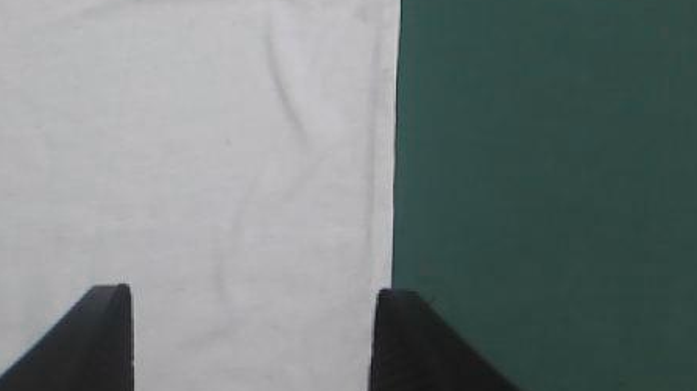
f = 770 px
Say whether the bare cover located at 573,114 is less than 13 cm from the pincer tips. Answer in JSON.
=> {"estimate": false}
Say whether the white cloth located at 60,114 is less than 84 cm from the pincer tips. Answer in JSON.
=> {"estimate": true}
